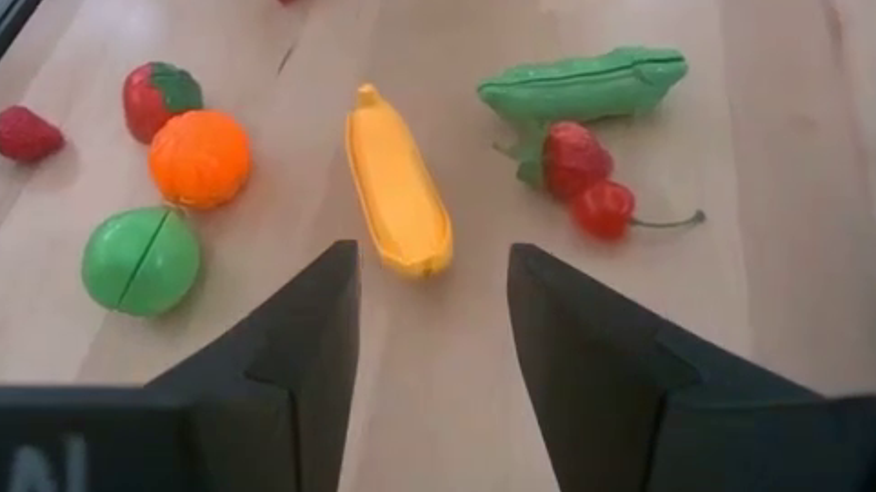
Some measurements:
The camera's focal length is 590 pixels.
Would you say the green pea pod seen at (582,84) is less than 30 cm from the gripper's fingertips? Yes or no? Yes
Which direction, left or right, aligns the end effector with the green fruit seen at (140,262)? Easy: left.
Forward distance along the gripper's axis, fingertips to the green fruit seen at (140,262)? I'd say 12.9 cm.
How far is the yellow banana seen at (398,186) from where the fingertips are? I'd put it at 15.0 cm.
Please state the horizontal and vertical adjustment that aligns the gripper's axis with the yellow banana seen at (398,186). Go 0.1 cm to the left and 3.4 cm down.
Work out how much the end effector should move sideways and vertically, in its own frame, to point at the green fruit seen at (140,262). The alignment correction needed for the green fruit seen at (140,262) in the end effector's frame is 11.1 cm to the left and 6.3 cm down.
